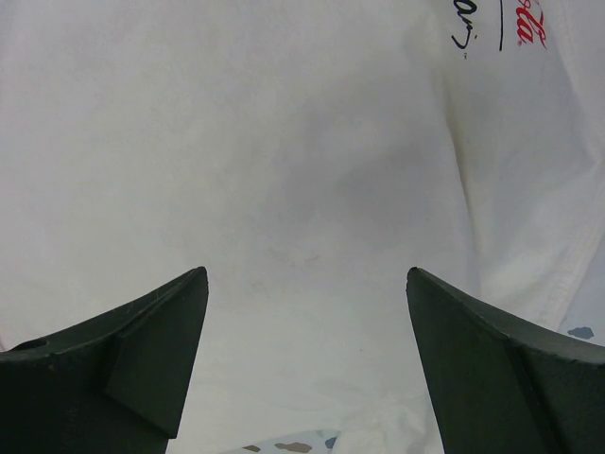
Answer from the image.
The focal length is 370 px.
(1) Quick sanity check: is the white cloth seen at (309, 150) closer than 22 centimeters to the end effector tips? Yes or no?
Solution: yes
